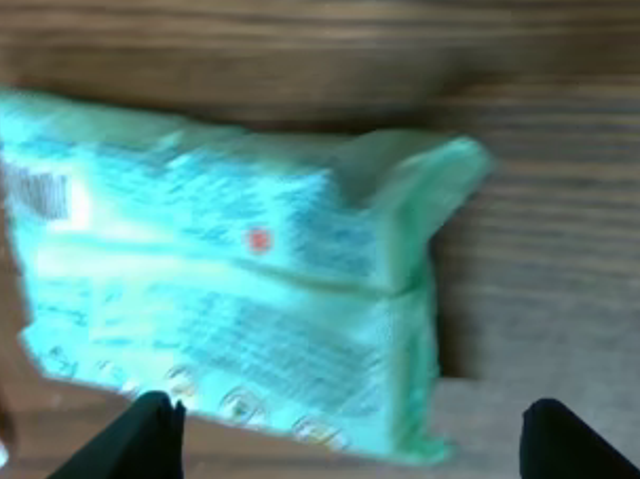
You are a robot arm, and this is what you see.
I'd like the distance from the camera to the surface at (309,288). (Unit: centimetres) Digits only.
14.4
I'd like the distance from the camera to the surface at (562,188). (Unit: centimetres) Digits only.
14.5
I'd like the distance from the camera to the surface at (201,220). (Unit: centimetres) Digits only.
15.0
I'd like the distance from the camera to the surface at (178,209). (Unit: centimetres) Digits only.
15.2
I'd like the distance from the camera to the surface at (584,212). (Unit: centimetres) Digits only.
14.6
